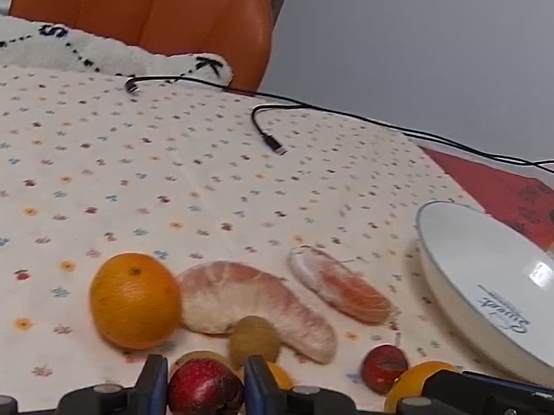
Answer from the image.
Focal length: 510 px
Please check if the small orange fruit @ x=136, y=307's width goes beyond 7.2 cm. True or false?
false
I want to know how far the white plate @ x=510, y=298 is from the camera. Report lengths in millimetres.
Roughly 371 mm.
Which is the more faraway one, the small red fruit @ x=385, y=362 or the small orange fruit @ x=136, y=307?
I think the small red fruit.
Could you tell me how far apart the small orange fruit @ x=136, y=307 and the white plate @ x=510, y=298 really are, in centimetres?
I'd say 32.5 cm.
